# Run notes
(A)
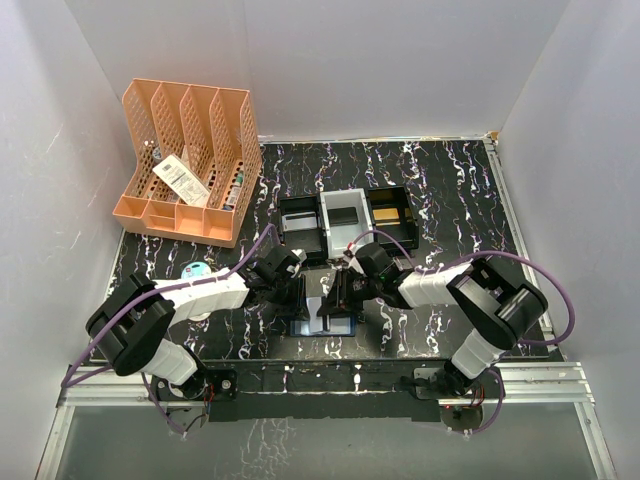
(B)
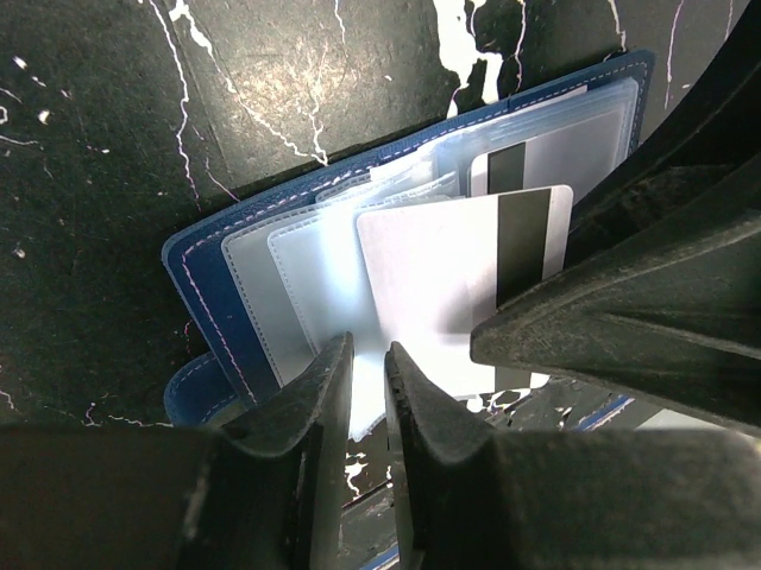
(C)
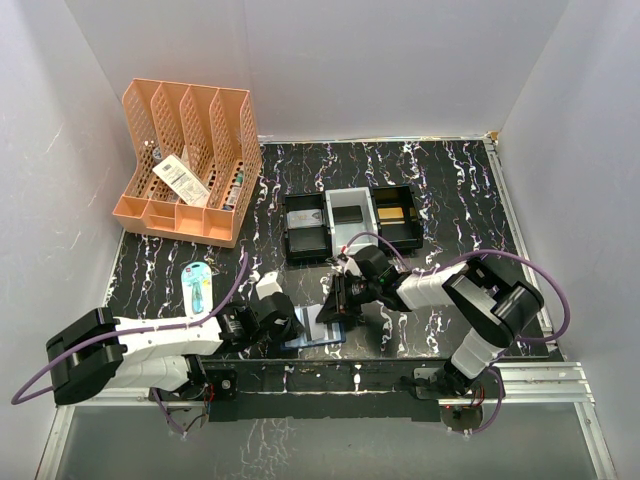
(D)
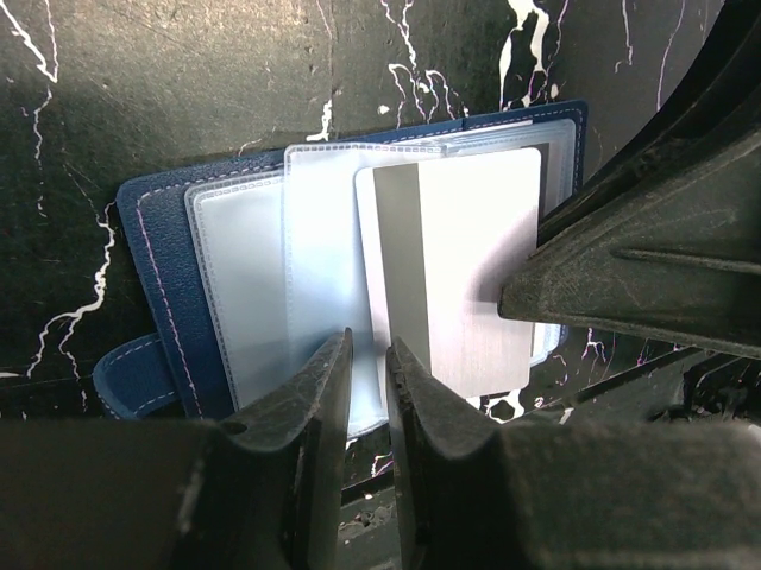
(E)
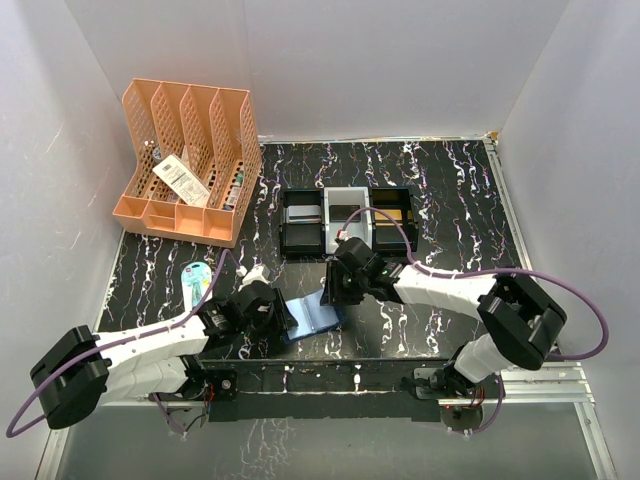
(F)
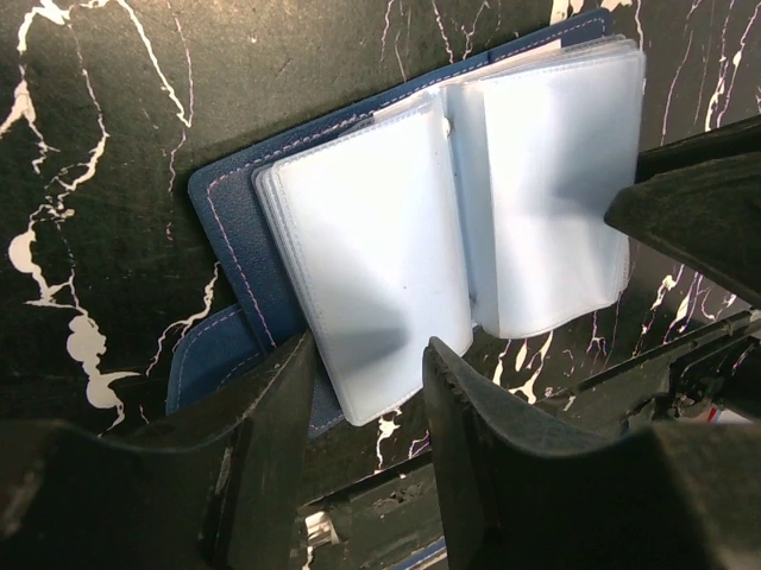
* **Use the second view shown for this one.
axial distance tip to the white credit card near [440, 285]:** 0.9cm
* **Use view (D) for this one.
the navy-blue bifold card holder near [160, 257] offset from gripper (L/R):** left 5.1cm
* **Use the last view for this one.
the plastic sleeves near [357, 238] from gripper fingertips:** 3.7cm
